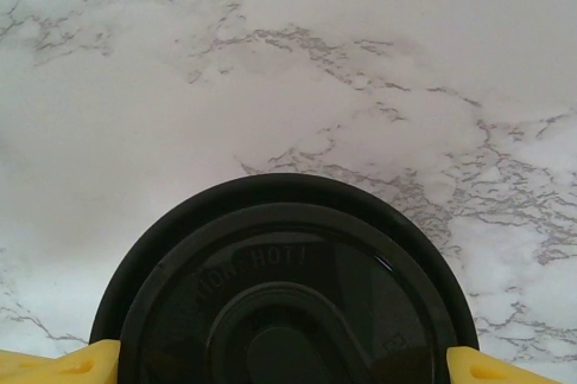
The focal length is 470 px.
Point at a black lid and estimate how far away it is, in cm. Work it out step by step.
Position in the image: (286, 317)
Edge pixels: (94, 324), (471, 324)
Apparent span = 471 - 94 = 377 px
Physical span ≈ 8.0 cm
Depth = focal length × physical span / apparent span = 470 × 8.0 / 377 = 10.0 cm
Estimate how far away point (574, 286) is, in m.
0.16
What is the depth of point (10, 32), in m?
0.24
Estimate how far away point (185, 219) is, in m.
0.11
